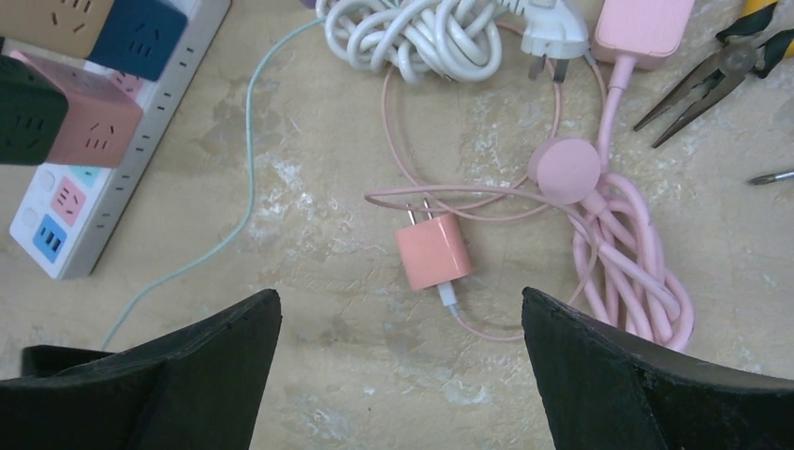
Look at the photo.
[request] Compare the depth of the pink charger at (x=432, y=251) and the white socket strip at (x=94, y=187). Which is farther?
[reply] the white socket strip
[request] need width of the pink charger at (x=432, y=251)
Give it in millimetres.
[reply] 42 mm
